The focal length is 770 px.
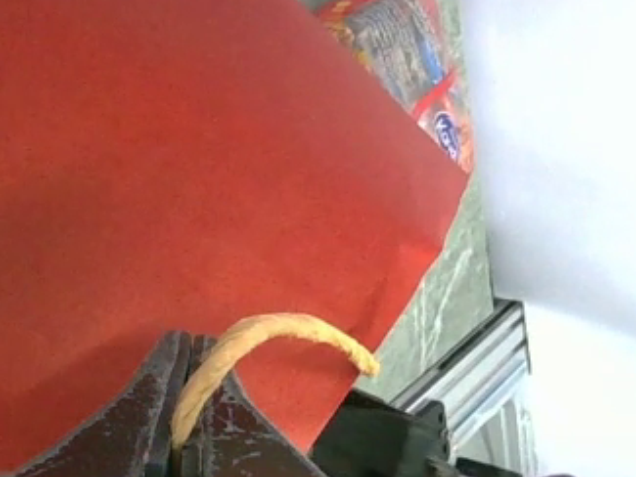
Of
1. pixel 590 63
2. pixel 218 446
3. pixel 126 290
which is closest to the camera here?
pixel 218 446

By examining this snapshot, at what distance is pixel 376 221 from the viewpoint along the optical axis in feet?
0.73

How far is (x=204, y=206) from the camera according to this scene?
8.05 inches

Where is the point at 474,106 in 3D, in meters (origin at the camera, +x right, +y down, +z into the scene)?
(0.164, -0.140, 0.842)

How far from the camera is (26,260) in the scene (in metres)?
0.18

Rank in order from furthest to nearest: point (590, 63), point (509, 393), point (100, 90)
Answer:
point (509, 393) > point (590, 63) > point (100, 90)

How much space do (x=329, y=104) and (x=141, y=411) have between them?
0.16 meters

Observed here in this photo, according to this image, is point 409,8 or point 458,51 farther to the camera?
point 458,51

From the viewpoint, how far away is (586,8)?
2.429ft

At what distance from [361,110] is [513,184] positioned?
2.088 feet

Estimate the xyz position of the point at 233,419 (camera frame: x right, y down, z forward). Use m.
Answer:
(-0.011, 0.024, 0.101)

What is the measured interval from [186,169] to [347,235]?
48 mm

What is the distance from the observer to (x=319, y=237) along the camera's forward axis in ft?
0.70

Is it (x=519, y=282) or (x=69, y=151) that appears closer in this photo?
(x=69, y=151)

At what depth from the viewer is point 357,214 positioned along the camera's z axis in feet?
0.73

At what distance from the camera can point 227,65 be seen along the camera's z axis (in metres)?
0.23

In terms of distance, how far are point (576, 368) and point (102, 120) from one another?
0.79 meters

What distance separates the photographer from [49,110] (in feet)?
0.67

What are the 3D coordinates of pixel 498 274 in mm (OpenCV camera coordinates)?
(203, 42, 906)

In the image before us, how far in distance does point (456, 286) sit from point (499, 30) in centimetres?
26.0

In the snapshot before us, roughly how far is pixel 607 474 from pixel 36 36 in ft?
2.90

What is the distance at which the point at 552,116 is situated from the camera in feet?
2.62

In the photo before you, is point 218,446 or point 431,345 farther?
point 431,345
